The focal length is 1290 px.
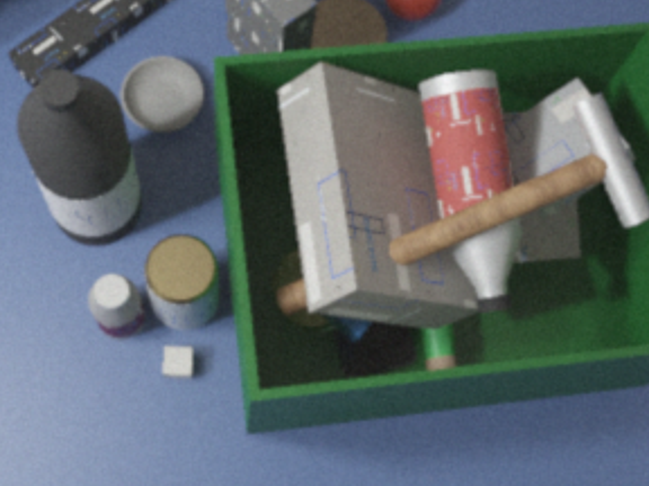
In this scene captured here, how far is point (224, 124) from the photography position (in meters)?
1.10

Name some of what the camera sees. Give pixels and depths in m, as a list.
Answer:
- box (366,201): 1.097 m

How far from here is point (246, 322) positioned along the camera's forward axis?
1.06 m

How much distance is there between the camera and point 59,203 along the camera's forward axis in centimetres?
116.7

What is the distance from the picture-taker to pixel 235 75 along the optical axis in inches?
45.05

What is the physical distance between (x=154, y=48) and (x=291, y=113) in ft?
0.89

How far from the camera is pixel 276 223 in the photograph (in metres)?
1.31

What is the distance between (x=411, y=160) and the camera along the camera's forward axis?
1.16 m

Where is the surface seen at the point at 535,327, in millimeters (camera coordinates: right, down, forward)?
(212, 85, 1300)

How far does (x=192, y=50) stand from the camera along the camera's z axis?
1356 millimetres

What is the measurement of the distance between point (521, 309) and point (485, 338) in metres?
0.05

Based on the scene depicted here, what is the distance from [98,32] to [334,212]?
0.38 meters

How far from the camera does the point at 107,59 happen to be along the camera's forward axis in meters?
1.35

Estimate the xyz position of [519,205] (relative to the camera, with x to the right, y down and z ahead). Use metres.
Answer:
(0.162, -0.031, 1.072)
